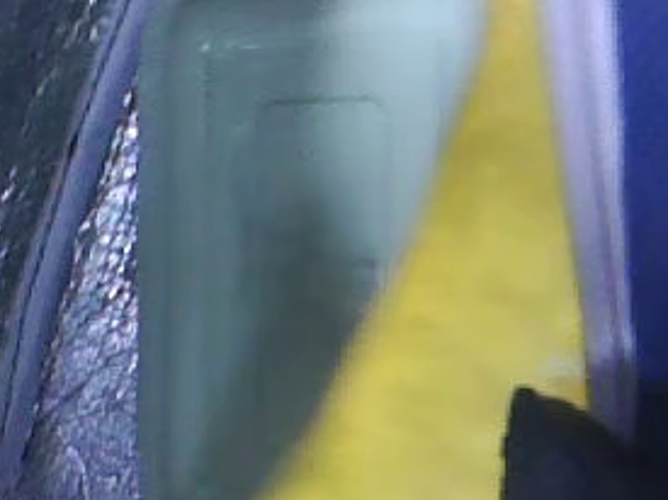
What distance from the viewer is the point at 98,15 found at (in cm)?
26.9

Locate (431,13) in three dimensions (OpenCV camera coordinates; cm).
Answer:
(1.6, -4.1, 20.7)

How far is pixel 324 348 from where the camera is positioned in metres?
0.222

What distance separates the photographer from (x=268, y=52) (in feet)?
0.738

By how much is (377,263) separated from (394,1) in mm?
46

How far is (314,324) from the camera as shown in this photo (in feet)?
0.732

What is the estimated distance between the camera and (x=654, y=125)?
0.105 m

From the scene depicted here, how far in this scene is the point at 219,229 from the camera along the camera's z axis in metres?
0.234

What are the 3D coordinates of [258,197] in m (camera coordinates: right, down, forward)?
(-0.014, -0.010, 0.228)

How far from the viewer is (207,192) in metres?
0.235

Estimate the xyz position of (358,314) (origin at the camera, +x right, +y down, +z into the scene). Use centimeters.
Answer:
(0.4, 1.2, 21.7)

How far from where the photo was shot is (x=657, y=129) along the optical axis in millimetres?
105

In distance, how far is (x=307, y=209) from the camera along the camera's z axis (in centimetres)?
22.3
